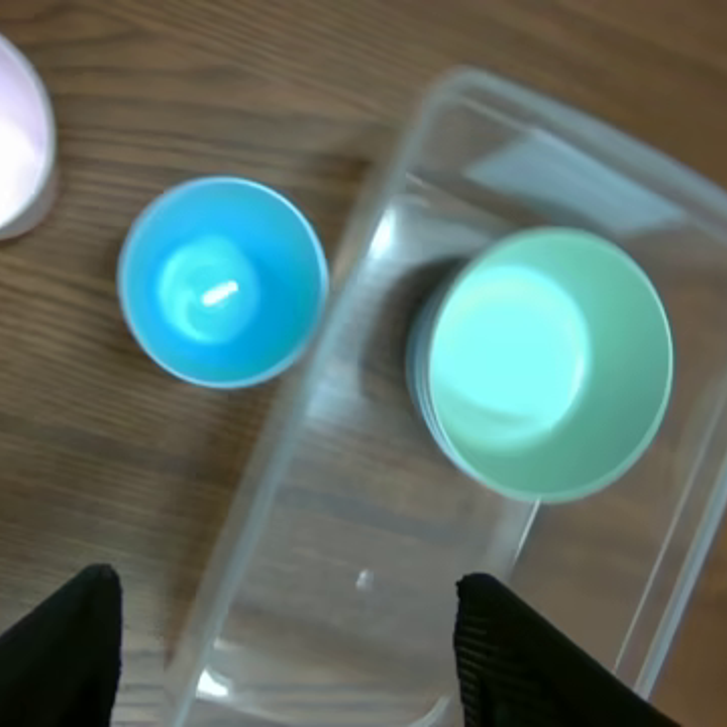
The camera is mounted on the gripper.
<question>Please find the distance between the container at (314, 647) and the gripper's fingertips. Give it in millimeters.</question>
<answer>277 mm</answer>
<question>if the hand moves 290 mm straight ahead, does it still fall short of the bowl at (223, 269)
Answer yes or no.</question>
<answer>no</answer>
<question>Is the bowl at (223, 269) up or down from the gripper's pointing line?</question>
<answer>down</answer>
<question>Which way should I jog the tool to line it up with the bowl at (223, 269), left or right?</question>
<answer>left</answer>
